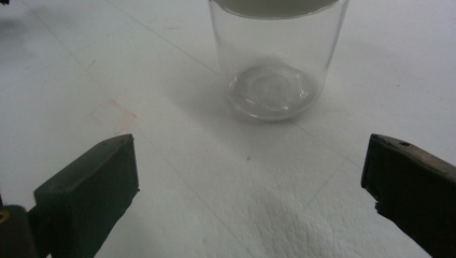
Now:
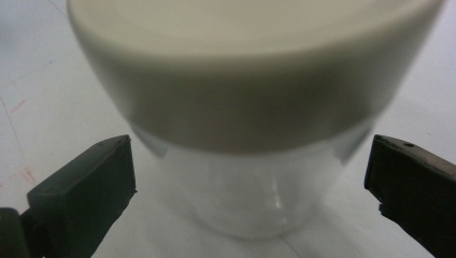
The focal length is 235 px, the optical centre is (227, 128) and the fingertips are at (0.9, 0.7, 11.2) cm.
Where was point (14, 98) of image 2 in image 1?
[86, 59]
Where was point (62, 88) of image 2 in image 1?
[122, 51]
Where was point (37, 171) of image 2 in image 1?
[119, 100]
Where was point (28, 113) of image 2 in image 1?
[100, 67]
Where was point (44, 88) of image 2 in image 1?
[108, 52]
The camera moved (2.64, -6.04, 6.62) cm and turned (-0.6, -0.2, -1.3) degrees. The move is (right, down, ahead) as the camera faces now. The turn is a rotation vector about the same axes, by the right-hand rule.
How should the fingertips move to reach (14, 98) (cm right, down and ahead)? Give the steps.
Same point in image 1: (86, 59)
Lens distortion: small
Without the rotation = (86, 59) rotated by (0.6, 0.2, 1.3) degrees = (88, 53)
Disparity in x = 88 - 14 = 74 px
Pixels from centre = 88 - 227 = -139 px
Depth = (focal length × move right - pixels from centre × move ahead) / disparity = (235 × 2.64 - (-139) × 6.62) / 74 = (620.4 - (-920.18)) / 74 = 1540.58 / 74 = 20.8 cm
Right of the camera ≈ -19.1 cm
Down from the camera ≈ -2.7 cm
From the fingertips = (right, down, depth) - fingertips = (-19.1, -2.7, 20.8) - (0.9, 0.7, 11.2) = (-20.0, -3.4, 9.6) cm
Between the fingers? no
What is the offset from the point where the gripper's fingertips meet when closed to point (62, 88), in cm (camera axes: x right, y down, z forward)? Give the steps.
Same point in image 1: (122, 51)
Lens distortion: small
Without the rotation = (122, 51) rotated by (0.6, 0.2, 1.3) degrees = (124, 46)
Disparity in x = 124 - 62 = 62 px
Pixels from centre = 124 - 227 = -103 px
Depth = (focal length × move right - pixels from centre × move ahead) / disparity = (235 × 2.64 - (-103) × 6.62) / 62 = (620.4 - (-681.86)) / 62 = 1302.26 / 62 = 21.0 cm
Right of the camera ≈ -14.9 cm
Down from the camera ≈ -3.6 cm
From the fingertips = (right, down, depth) - fingertips = (-14.9, -3.6, 21.0) - (0.9, 0.7, 11.2) = (-15.8, -4.3, 9.8) cm
Between the fingers? no
